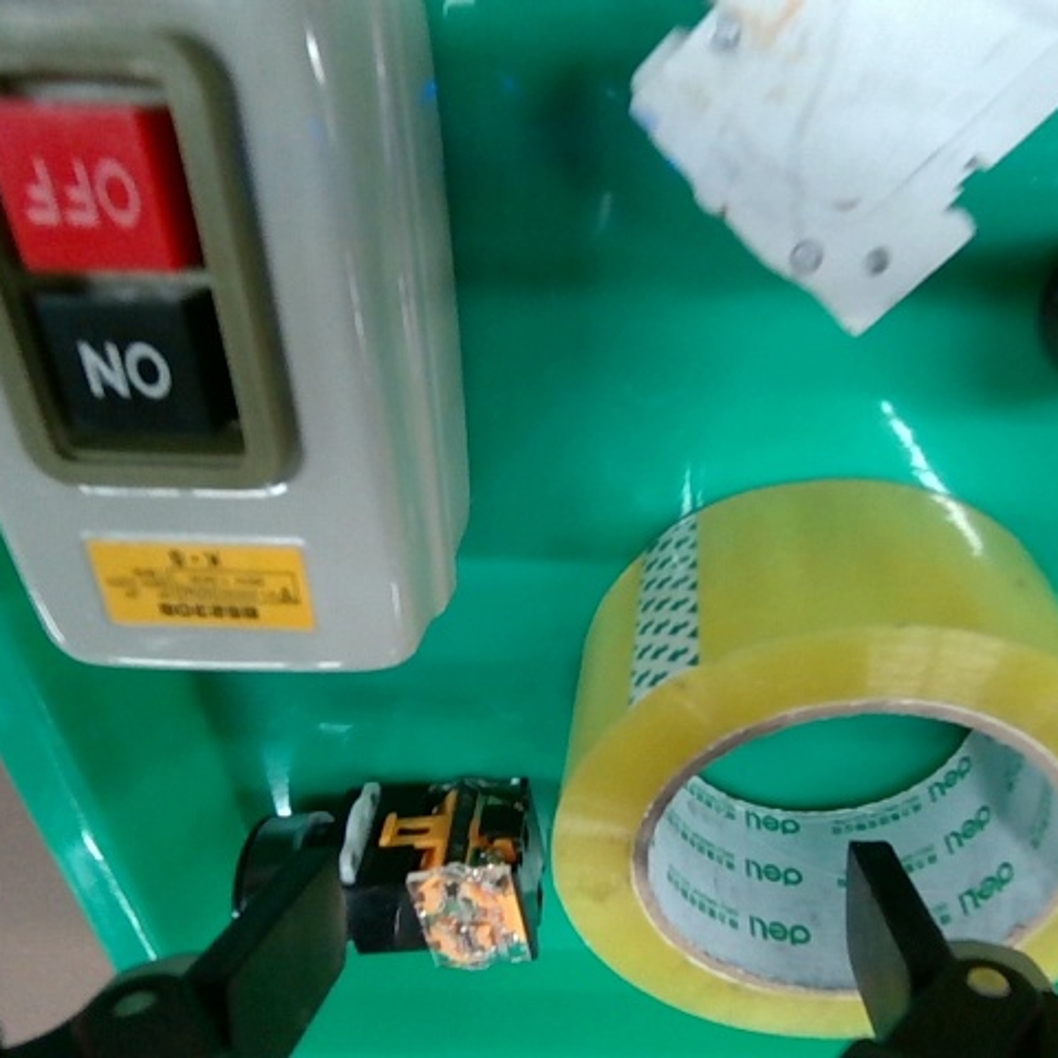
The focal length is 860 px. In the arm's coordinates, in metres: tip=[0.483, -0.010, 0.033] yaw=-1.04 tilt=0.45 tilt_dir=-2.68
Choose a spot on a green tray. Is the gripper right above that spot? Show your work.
Green tray: pixel (653, 375)
Spot straight below the gripper: (599, 861)
Gap right in the image ~ 0.011 m
Gap up in the image ~ 0.082 m
Image right, in the arm's axes = (cos(yaw), sin(yaw)) = (cos(-1.04), sin(-1.04)) = (0.506, -0.862)
Image up, in the arm's axes = (-sin(yaw), cos(yaw)) = (0.862, 0.506)
Move = gap right * image right + gap up * image up = 0.011 * (0.506, -0.862) + 0.082 * (0.862, 0.506) = (0.076, 0.032) m
New position = tip + move = (0.483, -0.010) + (0.076, 0.032) = (0.559, 0.022) m
Distance to move = sqrt(0.076**2 + 0.032**2) = 0.082 m
Lined up (within 0.02 m)? 0.082 >= 0.02, so no
